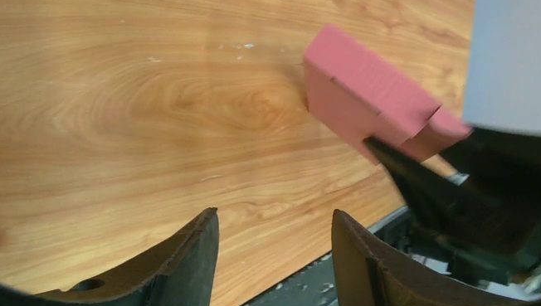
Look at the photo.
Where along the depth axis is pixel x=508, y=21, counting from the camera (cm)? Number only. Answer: 67.0
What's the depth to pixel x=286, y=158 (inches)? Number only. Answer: 12.6
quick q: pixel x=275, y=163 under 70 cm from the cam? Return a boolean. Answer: True
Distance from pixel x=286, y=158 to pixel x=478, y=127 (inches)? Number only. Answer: 6.1
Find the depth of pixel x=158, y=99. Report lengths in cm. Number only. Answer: 22.2
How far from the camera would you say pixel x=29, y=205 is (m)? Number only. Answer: 0.177
